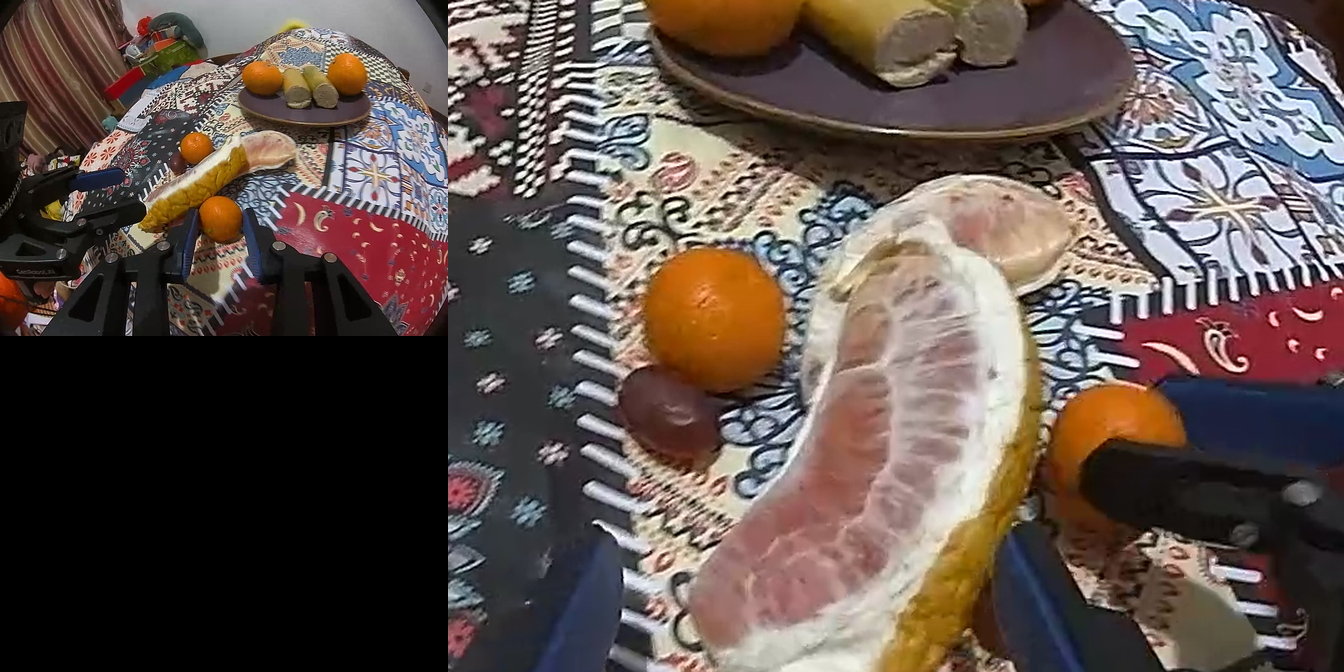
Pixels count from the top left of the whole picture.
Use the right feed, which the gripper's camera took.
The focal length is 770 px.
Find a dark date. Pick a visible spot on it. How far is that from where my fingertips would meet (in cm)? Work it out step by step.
Where the fingertips would meet: pixel (807, 544), depth ≈ 13.1 cm
Dark date: pixel (667, 408), depth ≈ 17.7 cm
Forward = object depth − fingertip depth = 17.7 − 13.1 = 4.6 cm
Right of the fingertips ≈ -3.3 cm
Down from the fingertips ≈ -2.0 cm
Distance = √(forward² + right² + down²) = √(4.6² + (-3.3)² + (-2.0)²) = 6.0 cm
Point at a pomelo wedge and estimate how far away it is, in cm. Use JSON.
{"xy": [896, 464], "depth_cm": 14.7}
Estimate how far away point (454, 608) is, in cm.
14.0
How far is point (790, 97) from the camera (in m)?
0.276
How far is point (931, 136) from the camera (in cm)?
22.6
